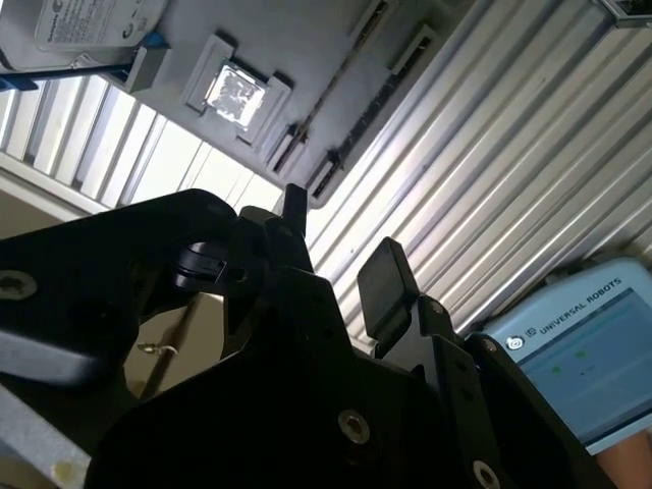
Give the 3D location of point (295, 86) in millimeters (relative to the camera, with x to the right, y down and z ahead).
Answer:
(-21, -116, 294)

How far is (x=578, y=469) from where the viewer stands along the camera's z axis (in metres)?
0.078

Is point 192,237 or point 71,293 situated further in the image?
point 192,237

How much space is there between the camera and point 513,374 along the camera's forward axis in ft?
0.334

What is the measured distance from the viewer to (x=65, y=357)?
6.0cm

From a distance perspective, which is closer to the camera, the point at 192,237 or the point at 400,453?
the point at 400,453

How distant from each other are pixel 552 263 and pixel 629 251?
0.068 m

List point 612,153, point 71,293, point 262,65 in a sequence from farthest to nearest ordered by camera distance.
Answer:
point 612,153
point 262,65
point 71,293

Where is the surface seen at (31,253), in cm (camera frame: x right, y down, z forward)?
(-5.2, 0.2, 7.0)

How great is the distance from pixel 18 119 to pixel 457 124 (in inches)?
13.72

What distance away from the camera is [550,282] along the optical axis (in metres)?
0.365

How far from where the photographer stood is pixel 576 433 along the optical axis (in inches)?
17.30

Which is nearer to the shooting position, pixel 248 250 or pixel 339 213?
pixel 248 250

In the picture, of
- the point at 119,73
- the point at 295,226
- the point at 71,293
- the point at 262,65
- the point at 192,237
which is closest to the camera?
the point at 71,293

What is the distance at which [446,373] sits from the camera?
0.085 meters

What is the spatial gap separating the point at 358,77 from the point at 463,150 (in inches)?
4.10

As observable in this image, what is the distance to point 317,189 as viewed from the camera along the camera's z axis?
312 mm

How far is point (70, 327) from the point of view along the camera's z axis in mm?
62

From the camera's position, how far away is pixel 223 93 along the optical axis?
287mm

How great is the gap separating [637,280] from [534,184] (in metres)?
0.123

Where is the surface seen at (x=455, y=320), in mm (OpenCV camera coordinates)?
(132, 77, 407)

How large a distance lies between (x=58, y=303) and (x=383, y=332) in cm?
8.7

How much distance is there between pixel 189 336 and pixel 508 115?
1.498ft
